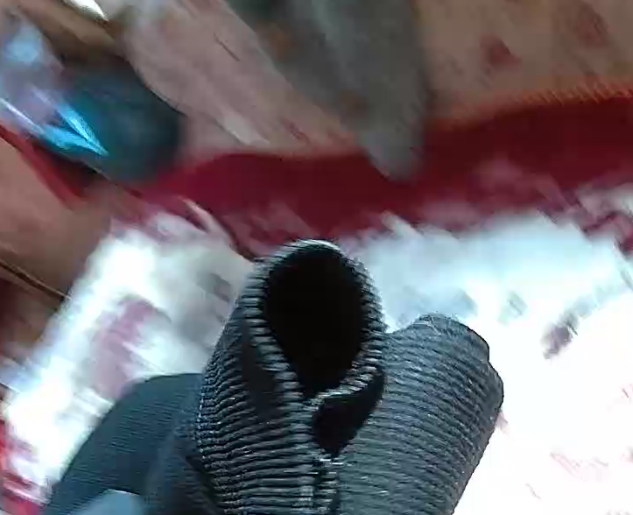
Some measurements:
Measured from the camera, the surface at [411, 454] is 9.5 centimeters away.
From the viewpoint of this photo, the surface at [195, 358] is 50.4 centimeters away.
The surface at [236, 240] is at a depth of 55.3 centimeters.
